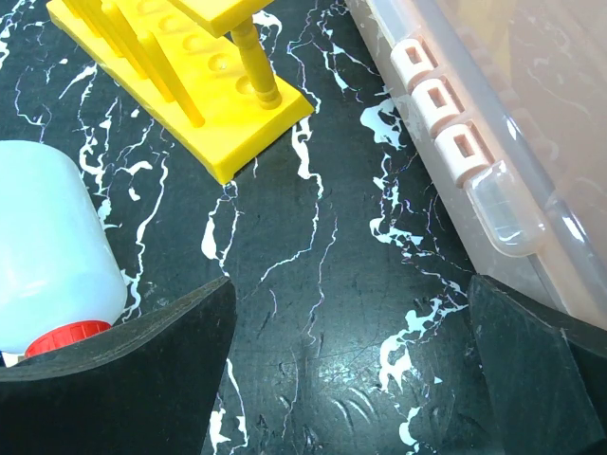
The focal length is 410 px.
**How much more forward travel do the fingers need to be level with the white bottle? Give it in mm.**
Around 26 millimeters forward.

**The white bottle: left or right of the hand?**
Going by the photo, left.

